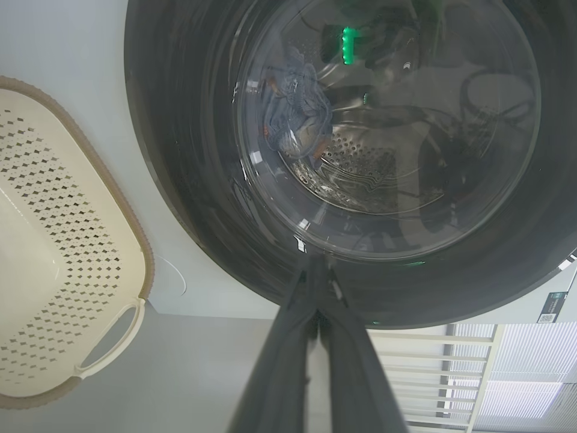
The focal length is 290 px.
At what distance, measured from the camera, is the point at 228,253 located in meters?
0.405

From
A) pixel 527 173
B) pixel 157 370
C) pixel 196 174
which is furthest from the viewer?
pixel 157 370

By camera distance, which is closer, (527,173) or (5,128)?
(527,173)

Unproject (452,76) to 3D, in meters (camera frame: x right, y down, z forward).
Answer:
(0.173, -0.149, 0.293)

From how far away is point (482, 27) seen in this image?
25.2 centimetres

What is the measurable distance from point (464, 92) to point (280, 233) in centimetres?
26.8

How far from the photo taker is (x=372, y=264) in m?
0.371

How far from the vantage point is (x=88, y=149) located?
0.380 meters

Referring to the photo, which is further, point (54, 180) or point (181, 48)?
point (54, 180)

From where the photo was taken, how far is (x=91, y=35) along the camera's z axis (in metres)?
0.337

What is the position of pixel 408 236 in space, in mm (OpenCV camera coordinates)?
(154, 26, 360)

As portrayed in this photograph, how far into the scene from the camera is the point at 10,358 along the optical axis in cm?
33.0

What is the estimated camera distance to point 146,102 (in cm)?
32.1

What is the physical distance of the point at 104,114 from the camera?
37.9 centimetres

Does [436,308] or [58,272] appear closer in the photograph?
[436,308]

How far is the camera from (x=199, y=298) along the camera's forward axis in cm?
52.2

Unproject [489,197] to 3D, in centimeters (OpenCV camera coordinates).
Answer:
(22.6, -2.2, 30.3)

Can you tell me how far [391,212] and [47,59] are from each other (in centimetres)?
44.6

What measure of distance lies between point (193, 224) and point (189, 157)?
0.089 meters

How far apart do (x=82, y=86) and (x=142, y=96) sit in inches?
4.18

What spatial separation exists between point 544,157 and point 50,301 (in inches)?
24.12

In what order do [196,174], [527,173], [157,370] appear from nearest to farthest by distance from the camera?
[527,173] → [196,174] → [157,370]
